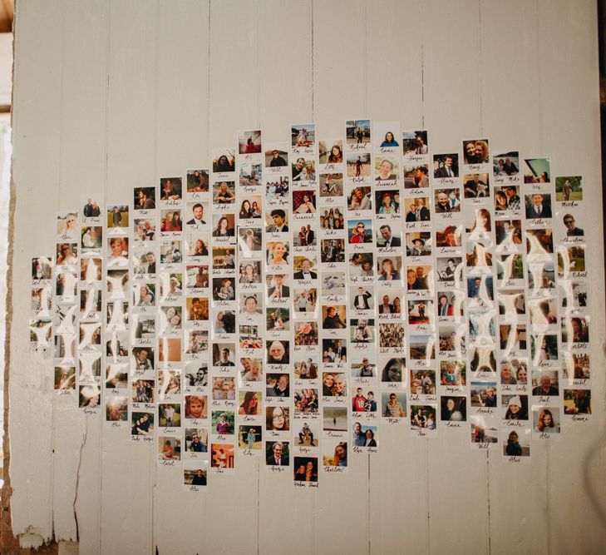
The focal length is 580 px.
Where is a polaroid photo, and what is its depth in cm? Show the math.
Pixel: (453, 411)
Opposite edges: (450, 395), (456, 428)
Span in the image = √((456 − 450)² + (428 − 395)²) = 34 px
Actual span ≈ 10.3 cm
Distance = focal length × actual span ÷ span in the image = 580 × 10.3 ÷ 34 = 175.7 cm
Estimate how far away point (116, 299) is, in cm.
194.9
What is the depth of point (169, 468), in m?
1.887
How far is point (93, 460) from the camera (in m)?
1.915
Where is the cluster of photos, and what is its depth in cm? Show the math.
Pixel: (324, 302)
Opposite edges: (29, 323), (586, 285)
Span in the image = √((586 − 29)² + (323 − 285)²) = 558 px
Actual span ≈ 180.0 cm
Distance = focal length × actual span ÷ span in the image = 580 × 180.0 ÷ 558 = 187.1 cm
